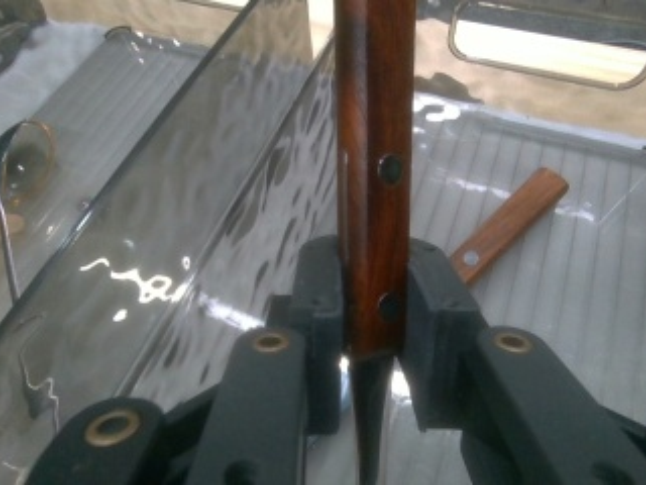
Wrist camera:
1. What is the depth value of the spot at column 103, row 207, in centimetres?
13.2
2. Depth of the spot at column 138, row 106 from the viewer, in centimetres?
25.7
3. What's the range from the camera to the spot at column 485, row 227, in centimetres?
19.2
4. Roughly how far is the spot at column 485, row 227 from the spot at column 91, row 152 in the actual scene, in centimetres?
20.9
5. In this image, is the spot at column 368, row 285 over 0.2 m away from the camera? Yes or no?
no
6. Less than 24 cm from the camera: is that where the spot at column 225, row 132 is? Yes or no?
yes
